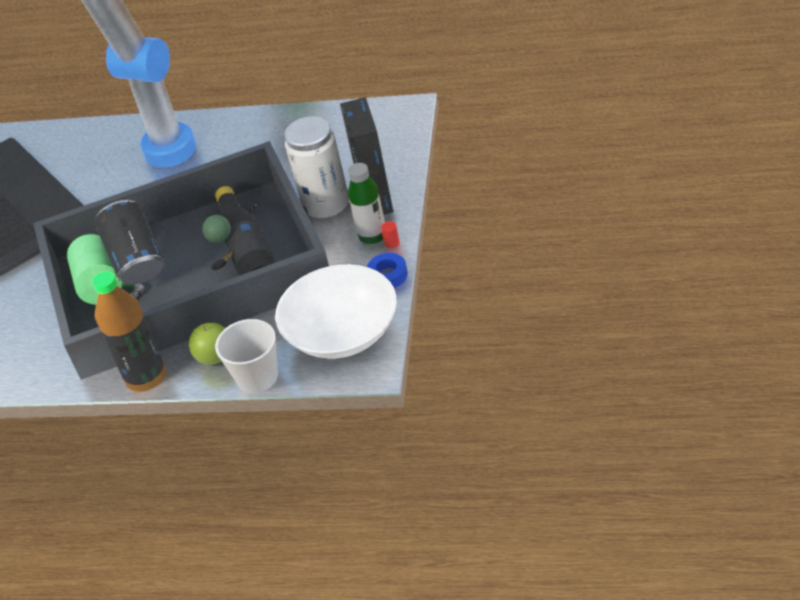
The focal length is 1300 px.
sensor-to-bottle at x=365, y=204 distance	6.5 ft
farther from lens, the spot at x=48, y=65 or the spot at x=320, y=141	the spot at x=48, y=65
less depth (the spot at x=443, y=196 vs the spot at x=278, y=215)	the spot at x=278, y=215
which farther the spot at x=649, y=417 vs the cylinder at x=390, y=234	the spot at x=649, y=417
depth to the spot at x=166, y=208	7.0 ft
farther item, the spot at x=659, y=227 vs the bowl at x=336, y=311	the spot at x=659, y=227
